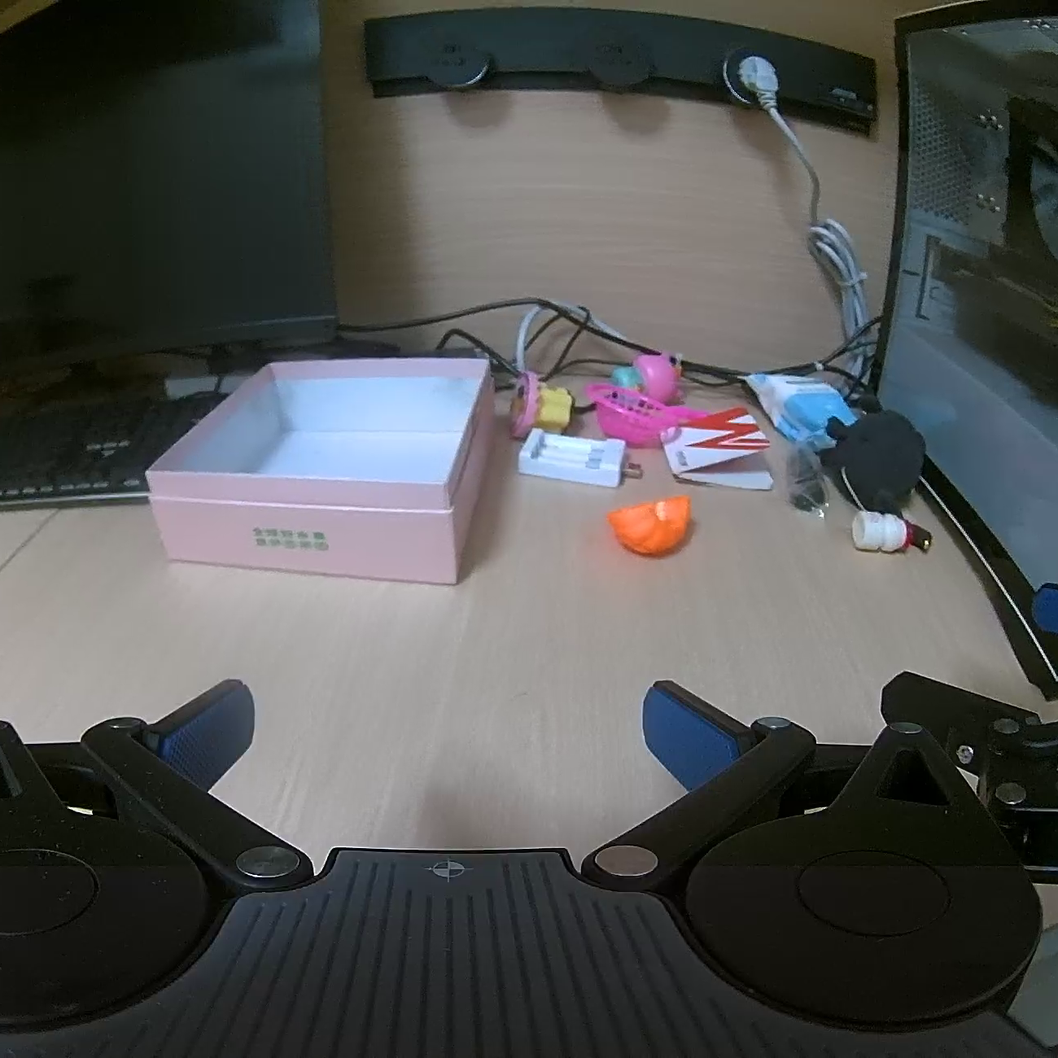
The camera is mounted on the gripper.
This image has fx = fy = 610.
Operator: If a scanner read this picture from top to bottom, which of the monitor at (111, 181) or the orange toy would get scanned last?
(A) the monitor
(B) the orange toy
Robot: B
Operator: To widen the gap between the orange toy and the monitor, which way in the picture should the orange toy be slid, left or right?
(A) right
(B) left
Robot: A
Operator: Looking from the bottom of the picture upward, is the monitor seen later than the orange toy?
(A) no
(B) yes
Robot: B
Operator: Suppose a toy car drives from the black keyboard at (80, 453) straight to the photo's right side. Does it have to cross the middle of the photo?
(A) yes
(B) no
Robot: A
Operator: To reach the orange toy starting at the monitor, which would be the wrong way to move in the image, left or right?
(A) left
(B) right
Robot: A
